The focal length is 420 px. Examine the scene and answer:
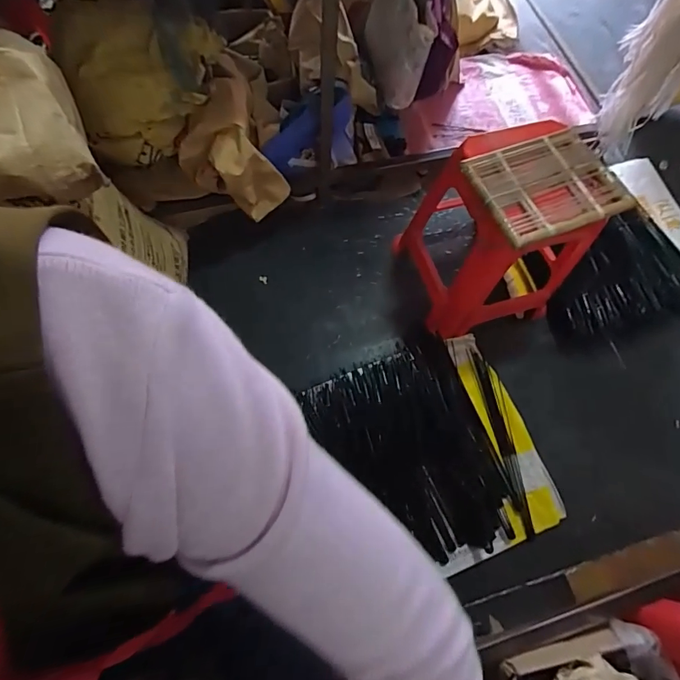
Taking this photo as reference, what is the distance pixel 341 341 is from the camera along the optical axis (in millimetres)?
1226

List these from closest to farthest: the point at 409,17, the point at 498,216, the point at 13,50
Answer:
the point at 13,50
the point at 498,216
the point at 409,17

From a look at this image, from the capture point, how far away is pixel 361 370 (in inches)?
46.82

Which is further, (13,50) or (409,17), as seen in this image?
(409,17)

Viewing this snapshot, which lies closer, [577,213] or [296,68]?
[577,213]

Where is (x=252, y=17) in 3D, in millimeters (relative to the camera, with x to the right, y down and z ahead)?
(-273, -1010, 1324)

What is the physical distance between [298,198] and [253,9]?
24.40 inches

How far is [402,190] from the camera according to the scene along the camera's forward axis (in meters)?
1.399

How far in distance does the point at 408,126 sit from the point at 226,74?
0.687 m

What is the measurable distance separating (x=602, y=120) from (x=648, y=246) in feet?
1.388

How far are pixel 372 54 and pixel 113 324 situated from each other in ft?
4.885

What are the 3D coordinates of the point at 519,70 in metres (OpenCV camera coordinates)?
(0.687, -1.032, 1.623)

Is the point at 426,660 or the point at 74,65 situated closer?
the point at 426,660

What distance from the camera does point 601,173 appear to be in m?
0.898

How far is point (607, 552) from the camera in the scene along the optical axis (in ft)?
3.411

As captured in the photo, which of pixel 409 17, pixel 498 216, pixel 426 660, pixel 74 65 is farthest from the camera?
pixel 409 17

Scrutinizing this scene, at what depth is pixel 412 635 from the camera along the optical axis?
232 millimetres

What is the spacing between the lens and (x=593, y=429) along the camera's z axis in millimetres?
1173

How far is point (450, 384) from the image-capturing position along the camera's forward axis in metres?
1.153

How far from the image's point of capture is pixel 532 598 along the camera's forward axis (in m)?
1.005

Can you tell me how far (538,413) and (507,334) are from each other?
24.6 cm

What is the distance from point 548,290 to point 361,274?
0.531 metres

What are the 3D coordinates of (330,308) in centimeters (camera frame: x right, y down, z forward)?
(-2.9, -9.5, 126.8)
